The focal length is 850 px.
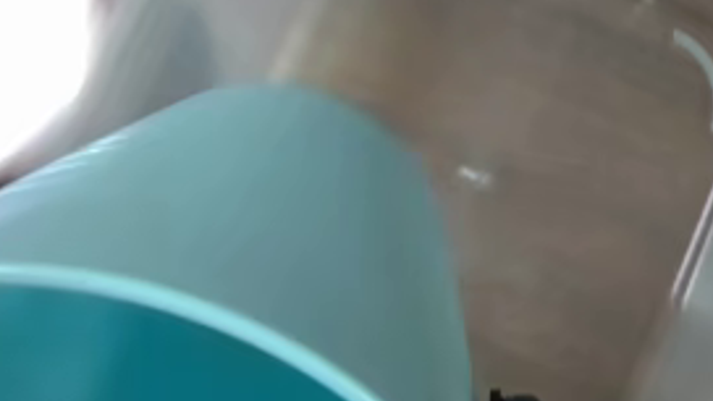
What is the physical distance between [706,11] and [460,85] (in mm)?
92

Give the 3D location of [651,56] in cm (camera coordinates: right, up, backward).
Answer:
(10.5, 5.1, -28.8)

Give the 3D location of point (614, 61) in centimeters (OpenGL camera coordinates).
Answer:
(9.2, 4.9, -29.1)

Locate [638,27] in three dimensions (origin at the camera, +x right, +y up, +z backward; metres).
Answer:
(0.101, 0.062, -0.289)

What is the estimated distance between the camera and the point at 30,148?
11.48 inches

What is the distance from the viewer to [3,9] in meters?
0.331

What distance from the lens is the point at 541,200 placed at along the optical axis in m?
0.293

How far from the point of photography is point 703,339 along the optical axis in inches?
11.03

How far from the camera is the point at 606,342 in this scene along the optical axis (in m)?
0.286

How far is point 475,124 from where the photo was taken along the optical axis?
0.298m

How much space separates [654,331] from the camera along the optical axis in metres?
0.284

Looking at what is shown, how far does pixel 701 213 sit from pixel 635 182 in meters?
0.025

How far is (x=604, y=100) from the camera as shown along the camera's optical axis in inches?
11.44

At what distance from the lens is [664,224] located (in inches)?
11.20
